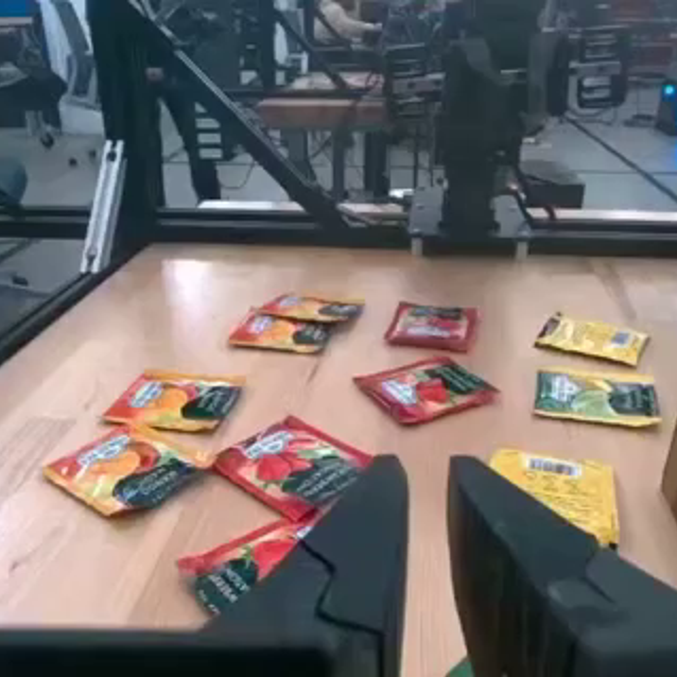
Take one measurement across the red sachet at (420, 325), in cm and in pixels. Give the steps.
Physical size ≈ 6.7 cm
Opposite edges: (390, 322), (475, 331)
Size in pixels = √((475 - 390)² + (331 - 322)²) = 85 px
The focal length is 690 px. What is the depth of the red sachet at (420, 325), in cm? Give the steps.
Depth = focal length · physical size / size in pixels = 690 · 6.7 / 85 = 54.4 cm
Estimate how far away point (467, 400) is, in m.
0.447
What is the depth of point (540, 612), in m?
0.066
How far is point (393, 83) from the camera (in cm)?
54.1
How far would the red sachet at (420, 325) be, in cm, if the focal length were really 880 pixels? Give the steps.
Depth = focal length · physical size / size in pixels = 880 · 6.7 / 85 = 69.4 cm
